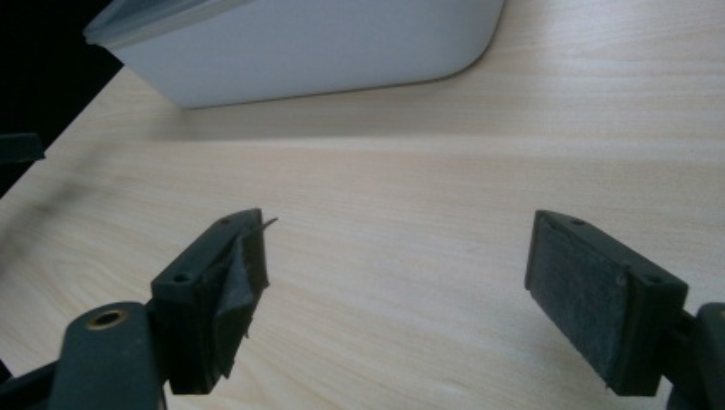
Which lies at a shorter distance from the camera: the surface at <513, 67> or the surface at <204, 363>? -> the surface at <204, 363>
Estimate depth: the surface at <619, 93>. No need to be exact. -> approximately 160mm
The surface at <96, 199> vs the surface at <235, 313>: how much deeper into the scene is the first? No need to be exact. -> approximately 275mm
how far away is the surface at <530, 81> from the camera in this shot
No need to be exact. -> approximately 187mm
